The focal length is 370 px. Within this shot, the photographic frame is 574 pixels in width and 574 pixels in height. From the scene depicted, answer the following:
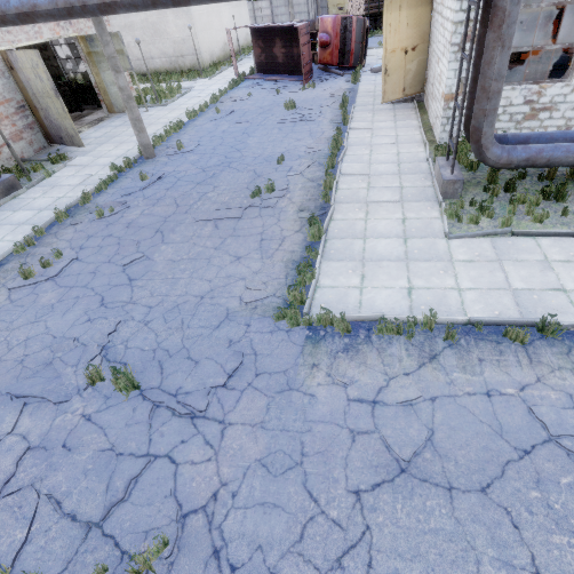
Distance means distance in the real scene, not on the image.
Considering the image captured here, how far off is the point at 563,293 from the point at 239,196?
940 centimetres

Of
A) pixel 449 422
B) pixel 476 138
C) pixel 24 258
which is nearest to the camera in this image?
pixel 449 422

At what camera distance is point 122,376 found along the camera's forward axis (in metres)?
6.43

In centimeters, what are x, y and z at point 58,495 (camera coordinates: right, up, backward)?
(-309, -287, -513)

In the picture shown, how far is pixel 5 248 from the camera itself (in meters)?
11.5

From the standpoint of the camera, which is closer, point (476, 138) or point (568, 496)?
point (568, 496)

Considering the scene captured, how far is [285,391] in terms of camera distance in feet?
19.5

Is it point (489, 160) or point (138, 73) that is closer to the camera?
point (489, 160)

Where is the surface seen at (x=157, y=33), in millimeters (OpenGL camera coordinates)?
(-10617, 21003, -33009)

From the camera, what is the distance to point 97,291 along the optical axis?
9074 mm

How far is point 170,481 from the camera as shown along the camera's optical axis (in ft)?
16.6

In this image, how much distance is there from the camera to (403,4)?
15.7 meters

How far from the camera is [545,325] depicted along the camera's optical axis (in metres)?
6.12

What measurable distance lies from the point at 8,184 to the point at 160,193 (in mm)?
6169

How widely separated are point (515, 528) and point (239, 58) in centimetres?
4336

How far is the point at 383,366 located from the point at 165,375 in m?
3.83

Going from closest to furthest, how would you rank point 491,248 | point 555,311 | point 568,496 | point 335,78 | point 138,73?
point 568,496 → point 555,311 → point 491,248 → point 335,78 → point 138,73

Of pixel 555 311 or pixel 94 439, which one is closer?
pixel 94 439

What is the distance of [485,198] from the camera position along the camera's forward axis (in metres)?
10.1

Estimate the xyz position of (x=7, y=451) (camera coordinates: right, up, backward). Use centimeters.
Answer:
(-425, -254, -586)

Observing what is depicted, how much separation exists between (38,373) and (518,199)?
1179 centimetres

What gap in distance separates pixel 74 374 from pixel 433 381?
6389mm

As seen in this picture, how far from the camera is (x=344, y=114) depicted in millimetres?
17286
